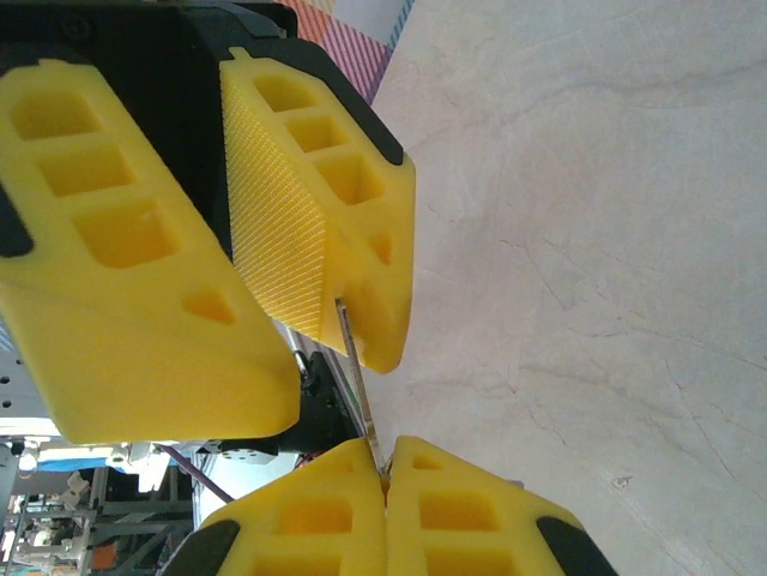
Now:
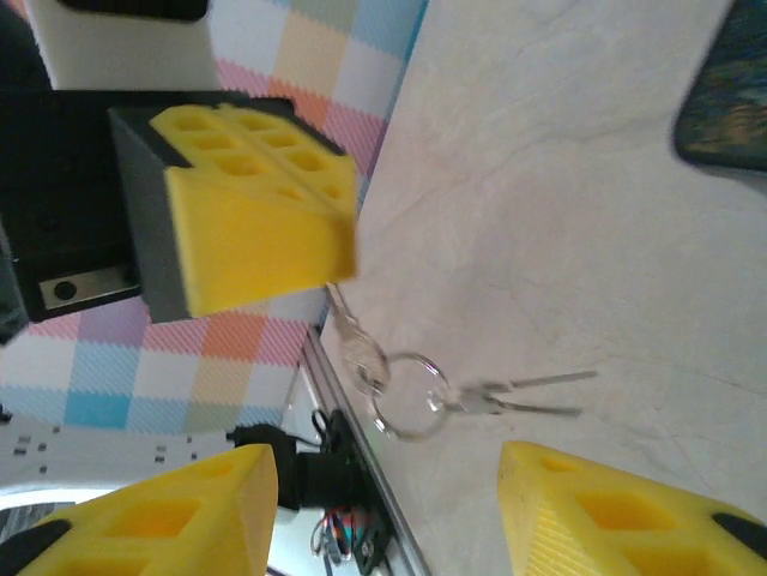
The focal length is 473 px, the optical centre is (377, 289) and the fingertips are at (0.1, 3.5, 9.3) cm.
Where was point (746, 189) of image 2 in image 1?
out of view
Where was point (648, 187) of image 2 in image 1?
[701, 153]
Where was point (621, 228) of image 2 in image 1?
[662, 194]
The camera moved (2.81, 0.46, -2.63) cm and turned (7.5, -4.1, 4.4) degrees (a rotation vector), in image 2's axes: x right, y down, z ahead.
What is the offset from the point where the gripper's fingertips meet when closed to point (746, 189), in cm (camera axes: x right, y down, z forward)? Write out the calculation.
Same point in image 1: out of view, so can't triangulate
Depth: about 22.3 cm
Right of the camera: about 17.6 cm
Down from the camera: about -4.8 cm
From the fingertips = (right, down, depth) - fingertips = (17.6, -4.8, 22.3) - (0.1, 3.5, 9.3) = (17.5, -8.3, 13.0) cm
Would the fingertips close on that exact spot? no
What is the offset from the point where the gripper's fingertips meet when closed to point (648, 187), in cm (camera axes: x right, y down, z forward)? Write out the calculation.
Same point in image 1: (701, 153)
Lens distortion: small
With the camera's turn undone = (701, 153) rotated by (-7.5, 4.1, -4.4) degrees = (732, 187)
Disparity in x = 732 - 648 = 84 px
Pixels from centre = 732 - 377 = 355 px
Depth = (focal length * move right - pixels from centre * move ahead) / disparity = (473 * 2.81 - 355 * (-2.63)) / 84 = (1329.13 - (-933.65)) / 84 = 2262.78 / 84 = 26.9 cm
Right of the camera: about 15.6 cm
Down from the camera: about -5.9 cm
From the fingertips = (right, down, depth) - fingertips = (15.6, -5.9, 26.9) - (0.1, 3.5, 9.3) = (15.5, -9.4, 17.6) cm
Would the fingertips close on that exact spot? no
